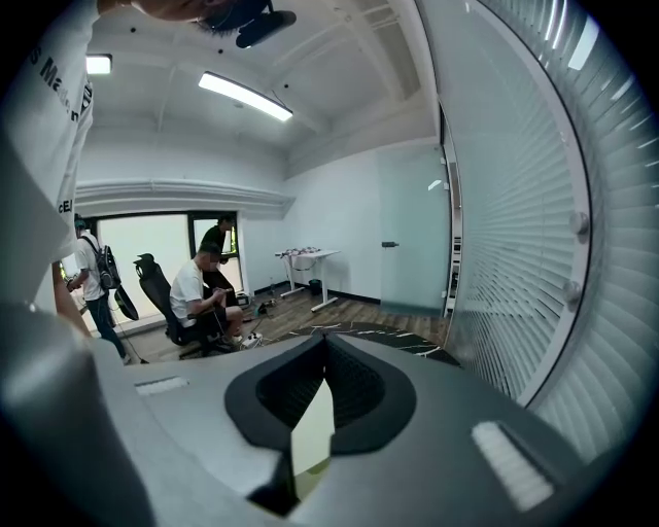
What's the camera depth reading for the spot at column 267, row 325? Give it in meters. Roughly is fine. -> 1.9m
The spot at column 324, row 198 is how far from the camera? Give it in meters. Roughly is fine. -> 2.6m
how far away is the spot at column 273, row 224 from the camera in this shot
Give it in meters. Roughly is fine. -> 3.3m
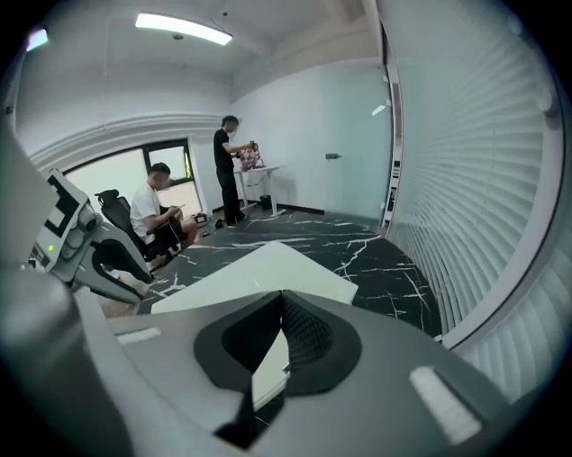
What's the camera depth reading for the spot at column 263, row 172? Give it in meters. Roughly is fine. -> 2.7m
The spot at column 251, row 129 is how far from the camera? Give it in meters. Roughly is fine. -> 2.3m
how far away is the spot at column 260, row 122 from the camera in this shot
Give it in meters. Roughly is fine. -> 2.2m
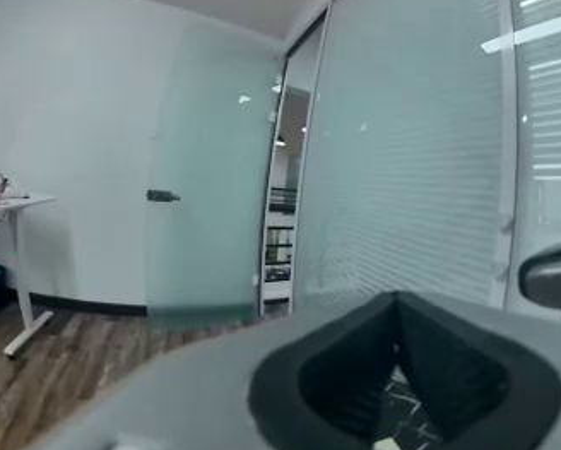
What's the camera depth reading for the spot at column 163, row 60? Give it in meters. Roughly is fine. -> 1.7m
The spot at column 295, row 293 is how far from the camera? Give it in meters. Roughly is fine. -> 1.4m
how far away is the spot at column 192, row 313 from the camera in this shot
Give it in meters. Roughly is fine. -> 2.1m
